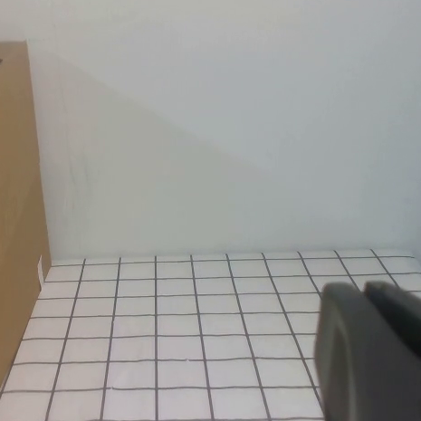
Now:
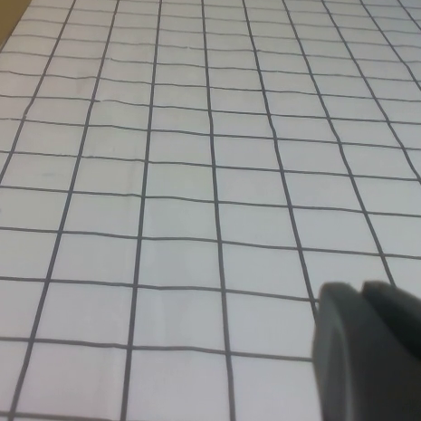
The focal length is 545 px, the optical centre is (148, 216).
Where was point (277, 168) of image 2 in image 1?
out of view
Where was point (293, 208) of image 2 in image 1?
out of view
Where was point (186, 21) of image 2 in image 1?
[183, 319]
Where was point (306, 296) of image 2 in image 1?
out of view
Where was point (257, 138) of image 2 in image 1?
out of view
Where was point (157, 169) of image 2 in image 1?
out of view
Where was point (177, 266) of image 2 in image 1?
out of view
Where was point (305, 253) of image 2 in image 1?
out of view
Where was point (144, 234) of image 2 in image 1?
out of view
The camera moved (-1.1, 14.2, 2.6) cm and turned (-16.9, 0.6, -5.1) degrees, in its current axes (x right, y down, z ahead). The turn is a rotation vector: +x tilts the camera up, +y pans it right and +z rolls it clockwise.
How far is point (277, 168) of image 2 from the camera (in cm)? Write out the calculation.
Same point in image 1: out of view, so can't triangulate
Depth ~ 38.1 cm
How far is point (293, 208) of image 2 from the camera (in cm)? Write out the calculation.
Same point in image 1: out of view, so can't triangulate
Depth ~ 34.9 cm
